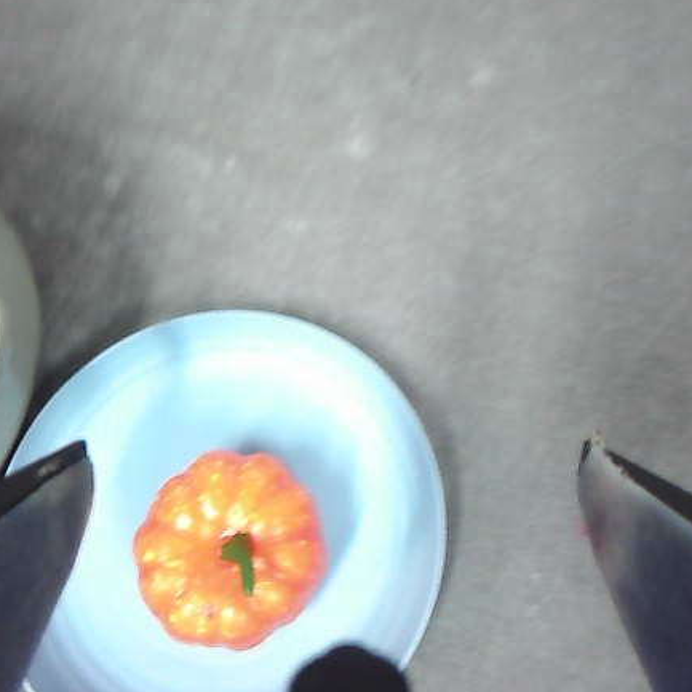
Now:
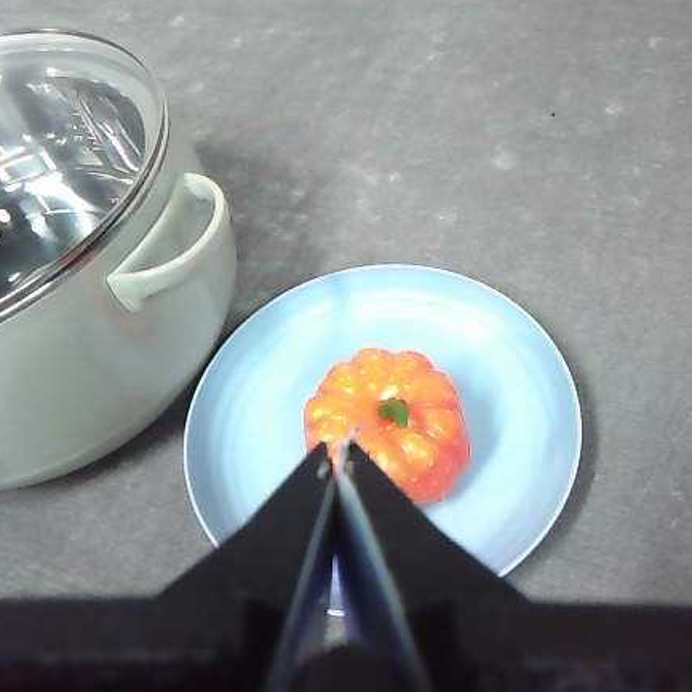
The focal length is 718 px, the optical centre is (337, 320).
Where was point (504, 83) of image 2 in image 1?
[357, 31]
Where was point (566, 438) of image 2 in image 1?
[428, 533]
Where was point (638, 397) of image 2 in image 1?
[501, 461]
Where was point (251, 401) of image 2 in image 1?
hidden
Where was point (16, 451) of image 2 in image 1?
out of view
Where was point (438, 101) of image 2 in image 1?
[280, 53]
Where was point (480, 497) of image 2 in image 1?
[339, 595]
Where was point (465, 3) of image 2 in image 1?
out of view
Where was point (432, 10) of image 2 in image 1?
out of view
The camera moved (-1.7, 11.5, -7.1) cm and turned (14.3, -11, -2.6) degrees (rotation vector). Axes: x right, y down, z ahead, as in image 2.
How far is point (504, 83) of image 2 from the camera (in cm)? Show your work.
In image 1: (357, 31)
Lens distortion: small
Without the rotation = (357, 31) rotated by (-14.3, 11, 2.6) degrees = (501, 224)
Parallax in y = 224 - 83 = 141 px
Pixels from centre = 224 - 320 = -96 px
Depth = (focal length · move down - pixels from centre · move ahead) / parallax = (718 · 11.5 - (-96) · (-7.1)) / 141 = (8257 - 681.6) / 141 = 7575.4 / 141 = 53.7 cm
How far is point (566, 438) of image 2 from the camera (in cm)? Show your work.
In image 1: (428, 533)
Lens distortion: small
Without the rotation = (428, 533) rotated by (-14.3, 11, 2.6) degrees = (578, 773)
Parallax in y = 773 - 438 = 335 px
Pixels from centre = 773 - 320 = 453 px
Depth = (focal length · move down - pixels from centre · move ahead) / parallax = (718 · 11.5 - 453 · (-7.1)) / 335 = (8257 - (-3216.3)) / 335 = 11473.3 / 335 = 34.2 cm
